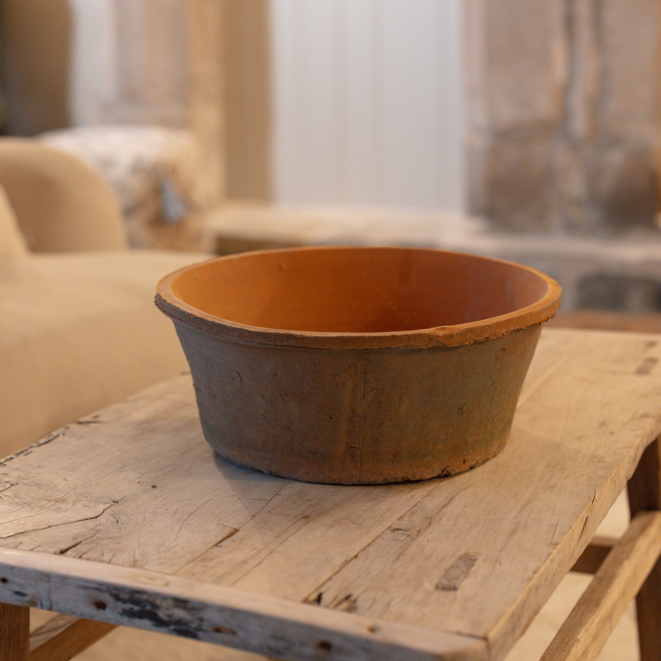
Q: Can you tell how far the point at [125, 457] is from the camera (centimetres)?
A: Around 108.1 cm.
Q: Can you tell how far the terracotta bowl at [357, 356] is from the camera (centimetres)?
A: Around 96.0 cm.
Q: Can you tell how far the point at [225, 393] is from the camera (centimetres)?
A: Around 103.1 cm.
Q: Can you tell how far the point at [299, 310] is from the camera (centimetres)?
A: Around 125.4 cm.
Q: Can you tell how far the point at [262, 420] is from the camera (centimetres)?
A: Around 101.9 cm.
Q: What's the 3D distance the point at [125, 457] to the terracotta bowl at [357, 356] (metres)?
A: Around 0.244 m.
